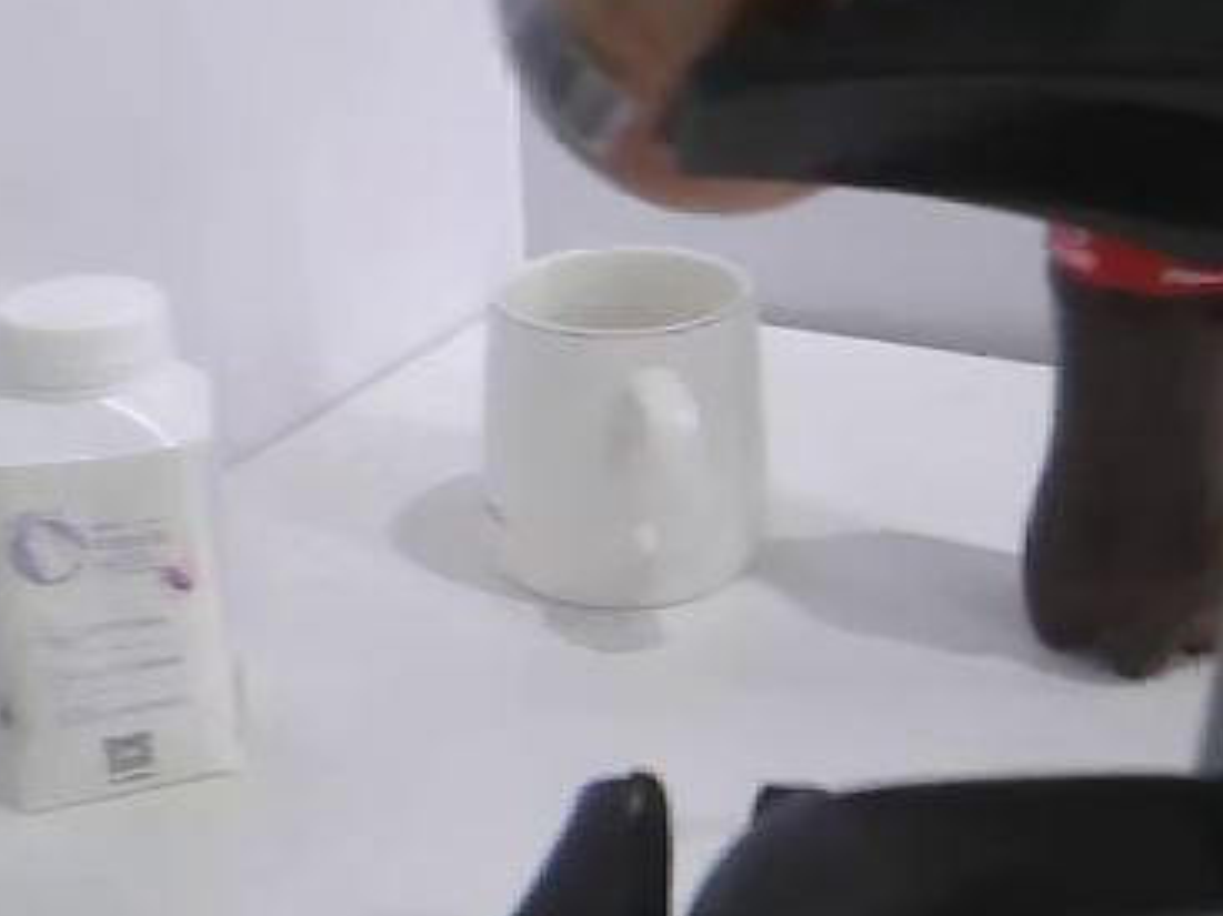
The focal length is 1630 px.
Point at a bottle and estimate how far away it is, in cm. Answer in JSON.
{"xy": [91, 434], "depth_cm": 38.9}
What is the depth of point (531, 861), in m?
0.394
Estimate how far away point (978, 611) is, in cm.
49.9
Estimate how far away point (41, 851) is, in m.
0.401
